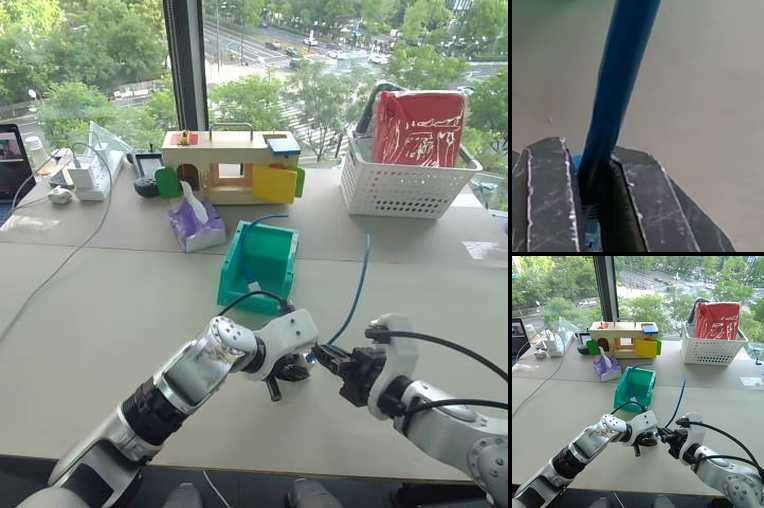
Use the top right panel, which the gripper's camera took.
Query: What's the straight distance from the surface at (575, 208) over to the surface at (576, 67)? Use centimetres.
Result: Approximately 13 cm
Query: Less than 8 cm between the lens and the surface at (716, 67)?
Result: No
Query: Tell me if the surface at (576, 67) is beyond 26 cm from the camera.
Result: No
Query: Need to know how much deeper the surface at (555, 84) is than the surface at (641, 33). Use centimetres.
Result: Approximately 12 cm
Query: Check: the surface at (579, 54) nearer than 9 cm to camera?
Result: No
Query: The surface at (575, 208) or the surface at (739, 227), farther from camera?
Result: The surface at (739, 227)
Query: Length of the straight line joining the surface at (555, 84) and the surface at (739, 227)? Use centimetres.
Result: Approximately 9 cm
Query: what is distance between the surface at (716, 67) and the surface at (579, 54)
Use centimetres.
Result: Approximately 5 cm
